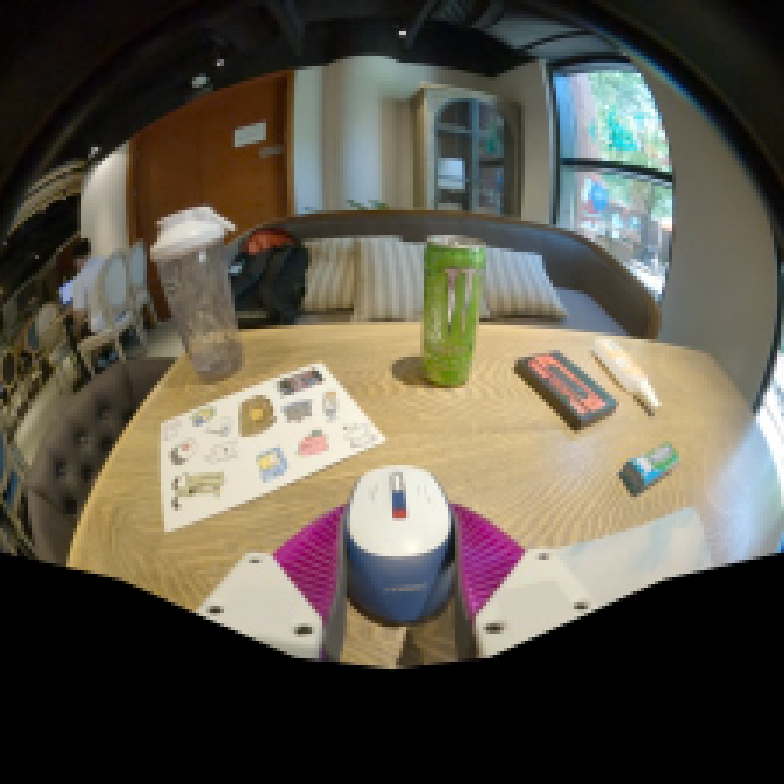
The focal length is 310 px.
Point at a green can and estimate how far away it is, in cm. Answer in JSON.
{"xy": [456, 264], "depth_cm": 24.9}
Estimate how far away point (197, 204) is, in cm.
205.2
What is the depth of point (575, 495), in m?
0.212
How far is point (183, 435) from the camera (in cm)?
27.2
